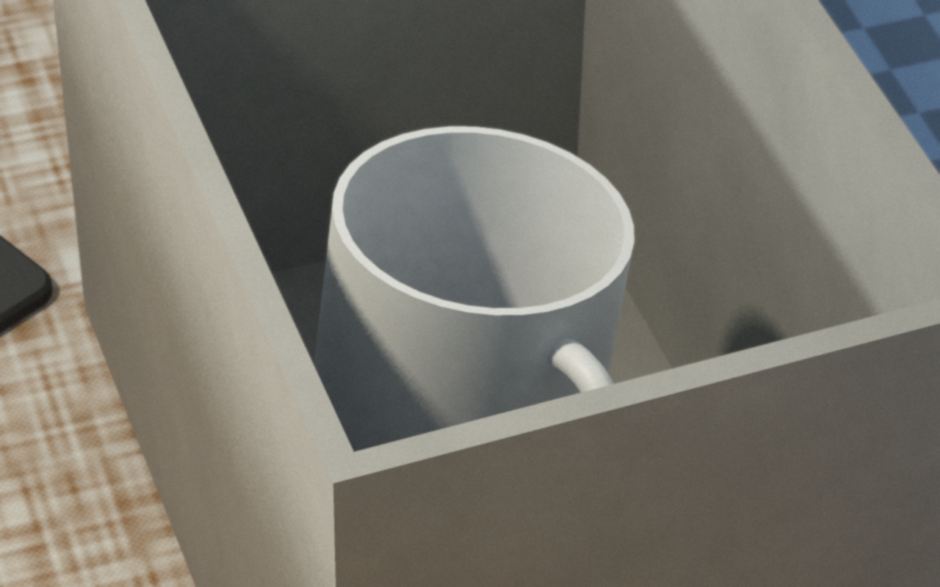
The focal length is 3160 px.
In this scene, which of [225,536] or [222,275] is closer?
[222,275]

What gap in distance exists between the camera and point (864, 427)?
2.878ft

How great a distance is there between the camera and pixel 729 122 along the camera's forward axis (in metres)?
1.03

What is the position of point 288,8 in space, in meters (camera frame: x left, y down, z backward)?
(0.063, -0.099, -1.091)

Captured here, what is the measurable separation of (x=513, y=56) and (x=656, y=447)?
1.059 feet

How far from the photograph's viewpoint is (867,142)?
3.025 ft

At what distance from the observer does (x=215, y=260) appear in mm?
895

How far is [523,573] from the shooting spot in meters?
0.87

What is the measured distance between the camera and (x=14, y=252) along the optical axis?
1175 mm

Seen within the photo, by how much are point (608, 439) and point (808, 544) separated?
0.309ft

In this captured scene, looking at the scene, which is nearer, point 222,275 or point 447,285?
point 222,275

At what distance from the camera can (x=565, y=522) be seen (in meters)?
0.86

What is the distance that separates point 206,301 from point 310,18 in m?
0.20

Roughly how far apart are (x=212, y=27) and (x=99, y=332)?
130mm

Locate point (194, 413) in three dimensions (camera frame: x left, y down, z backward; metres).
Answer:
(0.087, 0.038, -0.991)

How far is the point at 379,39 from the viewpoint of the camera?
1116mm

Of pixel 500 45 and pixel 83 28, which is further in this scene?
pixel 500 45
